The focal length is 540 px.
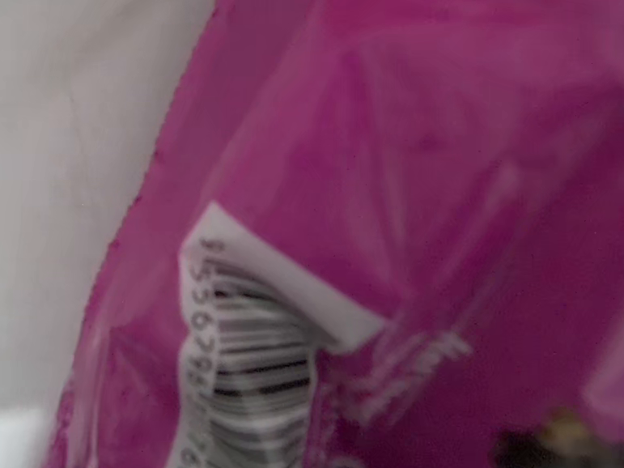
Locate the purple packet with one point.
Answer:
(477,142)

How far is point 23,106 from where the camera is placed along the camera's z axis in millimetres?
83

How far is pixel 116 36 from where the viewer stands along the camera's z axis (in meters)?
0.085

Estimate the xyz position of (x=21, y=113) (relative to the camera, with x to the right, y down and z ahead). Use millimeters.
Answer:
(-50, -19, 83)

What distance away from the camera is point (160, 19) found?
0.088 meters

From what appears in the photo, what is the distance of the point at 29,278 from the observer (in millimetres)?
95

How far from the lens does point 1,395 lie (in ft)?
0.331

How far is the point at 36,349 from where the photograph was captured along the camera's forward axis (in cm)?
10.0

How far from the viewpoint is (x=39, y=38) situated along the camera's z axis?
80mm

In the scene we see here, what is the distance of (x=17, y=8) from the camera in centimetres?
7.7
